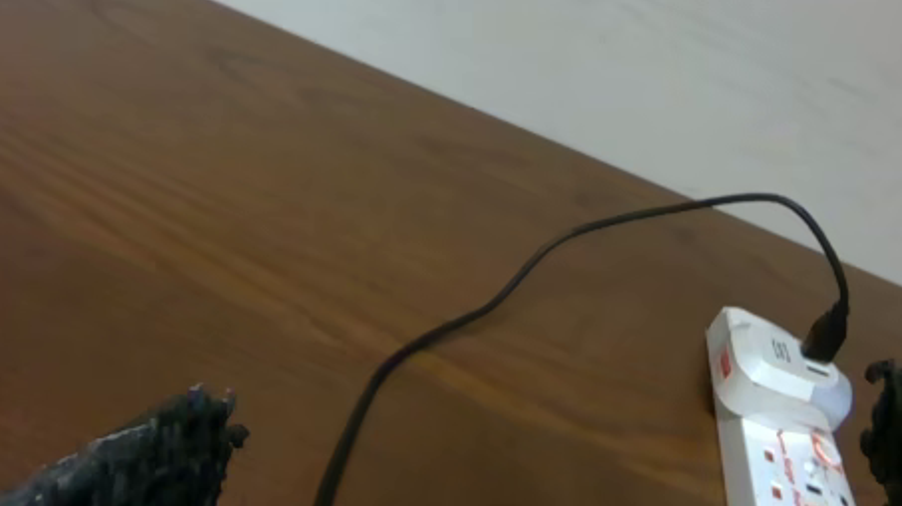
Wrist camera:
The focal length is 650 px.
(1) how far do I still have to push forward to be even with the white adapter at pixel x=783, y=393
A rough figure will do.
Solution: around 8 in
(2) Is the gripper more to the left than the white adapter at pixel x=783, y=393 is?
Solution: yep
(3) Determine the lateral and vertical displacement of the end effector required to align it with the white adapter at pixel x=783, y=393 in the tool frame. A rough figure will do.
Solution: right 5 in / down 6 in
